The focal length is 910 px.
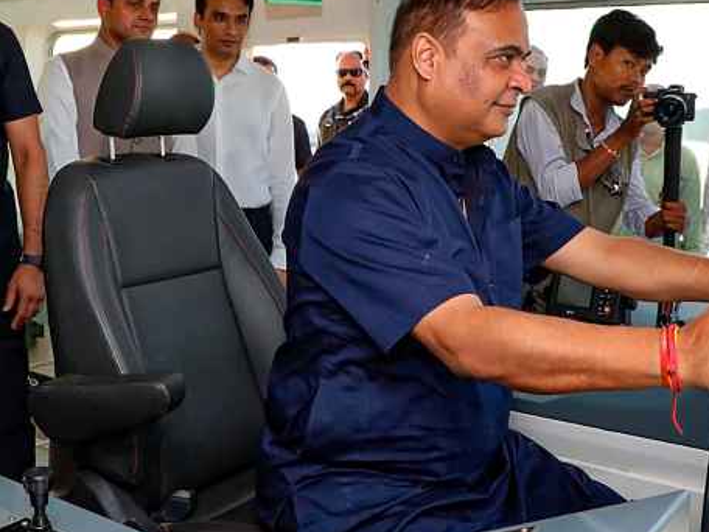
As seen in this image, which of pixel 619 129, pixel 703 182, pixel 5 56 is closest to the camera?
pixel 5 56

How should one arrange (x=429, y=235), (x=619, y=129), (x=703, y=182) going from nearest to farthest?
(x=429, y=235), (x=619, y=129), (x=703, y=182)

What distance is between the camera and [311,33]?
19.9 feet

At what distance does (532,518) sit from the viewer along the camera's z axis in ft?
5.05

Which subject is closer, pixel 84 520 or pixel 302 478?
pixel 84 520

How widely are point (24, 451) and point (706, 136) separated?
3.64 m

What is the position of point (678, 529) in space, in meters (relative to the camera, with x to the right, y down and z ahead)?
(0.36, 0.29, 1.05)

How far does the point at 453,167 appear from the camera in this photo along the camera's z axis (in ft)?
4.95

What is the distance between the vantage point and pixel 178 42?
5.93ft

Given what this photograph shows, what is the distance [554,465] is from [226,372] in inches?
26.1

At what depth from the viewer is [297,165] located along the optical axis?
509 centimetres

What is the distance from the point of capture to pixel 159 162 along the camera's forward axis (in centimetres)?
189

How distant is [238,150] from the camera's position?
3577mm

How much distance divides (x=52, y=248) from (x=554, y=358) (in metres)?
0.99

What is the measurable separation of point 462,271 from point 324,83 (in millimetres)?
5177

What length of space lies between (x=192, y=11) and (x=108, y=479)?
536 cm

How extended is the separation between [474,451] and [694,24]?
145 inches

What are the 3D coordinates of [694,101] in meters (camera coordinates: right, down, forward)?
(0.95, -0.46, 2.58)

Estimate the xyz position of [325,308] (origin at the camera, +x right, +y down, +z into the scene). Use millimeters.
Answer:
(-45, 65, 1414)

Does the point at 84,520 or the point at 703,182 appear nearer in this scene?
the point at 84,520

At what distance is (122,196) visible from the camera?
1786 millimetres

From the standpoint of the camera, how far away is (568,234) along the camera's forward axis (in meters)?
1.72

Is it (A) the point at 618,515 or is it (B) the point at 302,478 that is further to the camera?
(B) the point at 302,478
